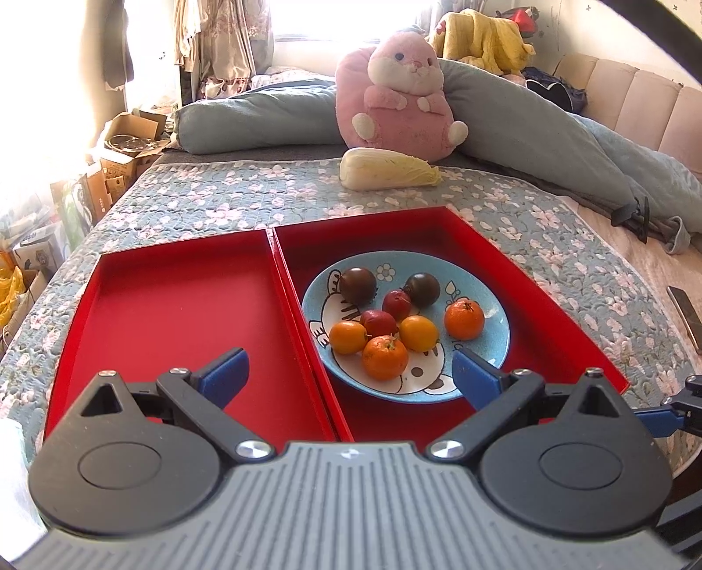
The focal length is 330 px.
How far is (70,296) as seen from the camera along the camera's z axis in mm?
315

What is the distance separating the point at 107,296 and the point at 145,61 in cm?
235.8

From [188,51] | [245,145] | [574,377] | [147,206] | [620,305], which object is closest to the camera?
[574,377]

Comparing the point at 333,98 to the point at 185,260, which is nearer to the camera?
the point at 185,260

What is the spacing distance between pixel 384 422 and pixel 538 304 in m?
0.195

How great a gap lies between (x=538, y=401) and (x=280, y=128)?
2.747 ft

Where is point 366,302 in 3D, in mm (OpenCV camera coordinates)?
(15, 28, 340)

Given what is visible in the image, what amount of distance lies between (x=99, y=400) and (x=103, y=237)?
19.53 inches

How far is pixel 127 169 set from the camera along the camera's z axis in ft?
4.908

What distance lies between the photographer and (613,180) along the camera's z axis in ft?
2.102

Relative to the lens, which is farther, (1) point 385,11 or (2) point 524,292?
(1) point 385,11

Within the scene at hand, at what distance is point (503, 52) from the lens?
54.08 inches

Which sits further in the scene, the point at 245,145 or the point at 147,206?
the point at 245,145

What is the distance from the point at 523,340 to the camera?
312mm

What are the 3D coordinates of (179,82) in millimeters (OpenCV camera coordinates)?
(-1122, -1258, 1647)

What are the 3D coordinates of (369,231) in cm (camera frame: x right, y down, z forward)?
(2.2, -5.5, 40.5)

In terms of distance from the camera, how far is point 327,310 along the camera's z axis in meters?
0.330

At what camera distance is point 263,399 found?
253 mm

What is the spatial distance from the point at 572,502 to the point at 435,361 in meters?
0.261

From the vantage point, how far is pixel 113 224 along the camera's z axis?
460 millimetres

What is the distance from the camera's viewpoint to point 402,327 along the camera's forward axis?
29.9 centimetres

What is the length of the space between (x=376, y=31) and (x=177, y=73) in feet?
4.796

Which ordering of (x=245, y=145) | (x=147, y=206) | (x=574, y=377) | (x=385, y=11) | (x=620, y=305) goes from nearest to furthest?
(x=574, y=377)
(x=620, y=305)
(x=147, y=206)
(x=245, y=145)
(x=385, y=11)
